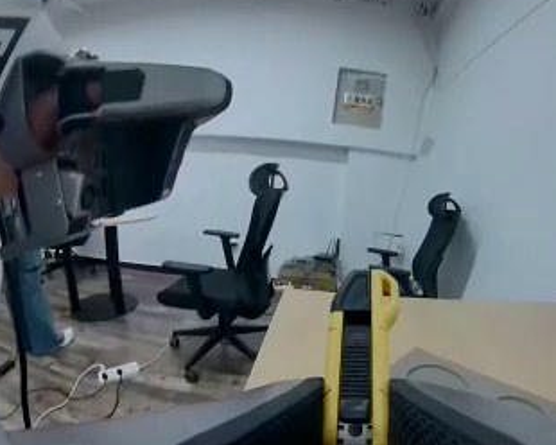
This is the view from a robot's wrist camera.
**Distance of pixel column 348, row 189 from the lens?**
2.61 m.

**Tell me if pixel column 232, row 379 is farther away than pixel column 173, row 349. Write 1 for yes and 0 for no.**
0

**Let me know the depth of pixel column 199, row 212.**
3.00 m.

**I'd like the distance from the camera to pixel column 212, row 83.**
0.17 m.

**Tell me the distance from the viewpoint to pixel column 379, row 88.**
2.39 m.

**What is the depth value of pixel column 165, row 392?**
1.31 m.

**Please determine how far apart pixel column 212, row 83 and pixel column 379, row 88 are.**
2.72 m.

